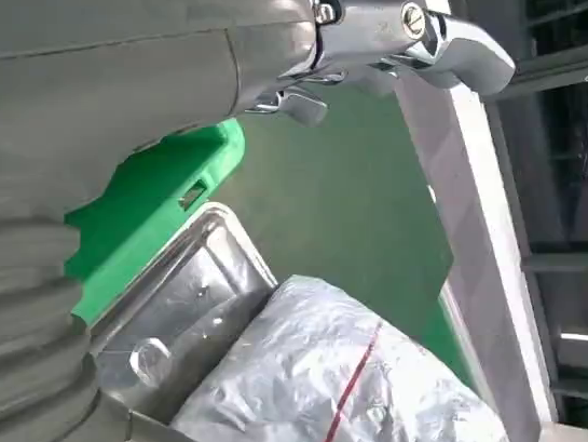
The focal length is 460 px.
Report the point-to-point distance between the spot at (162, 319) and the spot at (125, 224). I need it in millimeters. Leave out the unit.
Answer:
71
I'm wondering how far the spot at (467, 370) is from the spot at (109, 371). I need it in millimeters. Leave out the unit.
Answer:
799
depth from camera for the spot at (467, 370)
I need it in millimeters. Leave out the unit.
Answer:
882
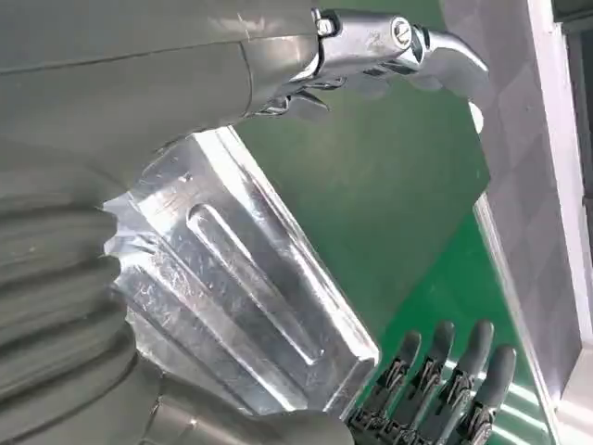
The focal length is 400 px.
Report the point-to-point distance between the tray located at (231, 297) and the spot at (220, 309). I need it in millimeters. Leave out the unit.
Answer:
12
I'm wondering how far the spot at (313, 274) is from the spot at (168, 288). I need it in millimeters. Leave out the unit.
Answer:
117
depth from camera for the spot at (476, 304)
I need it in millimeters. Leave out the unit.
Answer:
789
